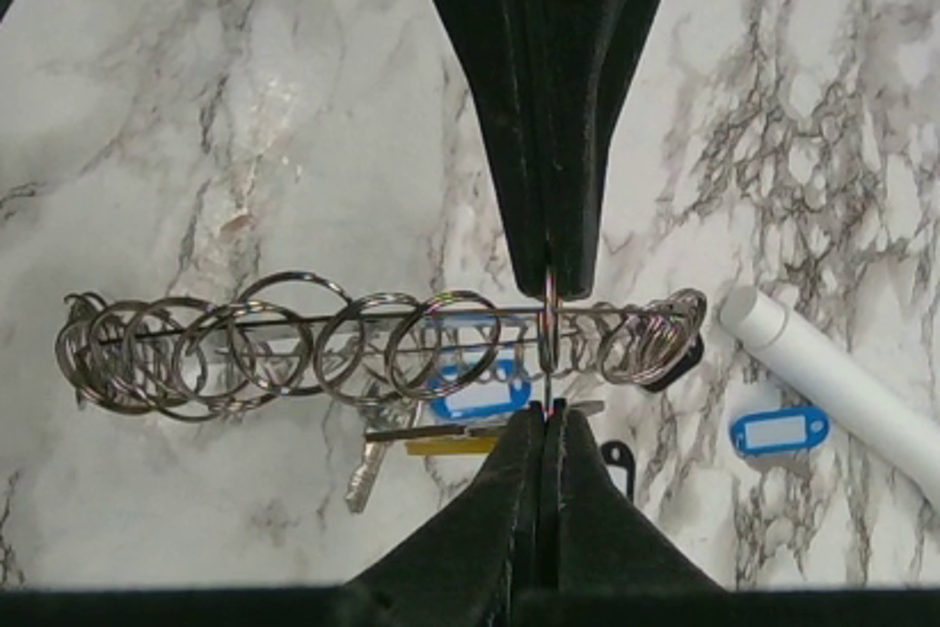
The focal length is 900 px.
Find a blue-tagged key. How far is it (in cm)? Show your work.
Position in the image: (801, 426)
Edges: (733, 439), (828, 424)
Size in pixels = sqrt((828 - 733)**2 + (439 - 424)**2) = 96 px
Physical size ~ 4.8 cm
Distance = focal length * physical size / size in pixels = 900 * 4.8 / 96 = 45.0 cm
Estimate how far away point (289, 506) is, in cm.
31.9
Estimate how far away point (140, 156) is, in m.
0.30
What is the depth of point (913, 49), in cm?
60.5
